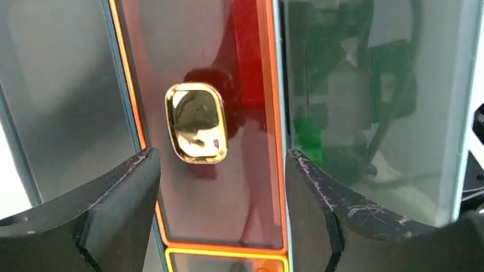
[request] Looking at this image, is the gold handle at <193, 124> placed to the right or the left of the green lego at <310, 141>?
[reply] left
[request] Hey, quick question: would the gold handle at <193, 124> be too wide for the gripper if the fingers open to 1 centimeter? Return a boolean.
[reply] true
